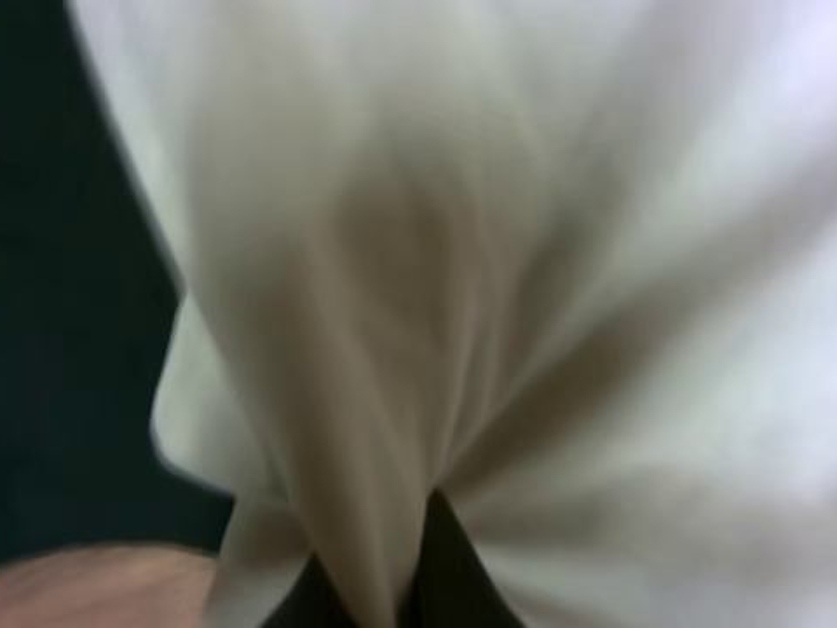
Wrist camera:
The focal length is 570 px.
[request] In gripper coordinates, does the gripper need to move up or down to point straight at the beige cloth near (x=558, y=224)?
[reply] up
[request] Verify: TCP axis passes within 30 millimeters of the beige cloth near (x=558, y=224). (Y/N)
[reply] N
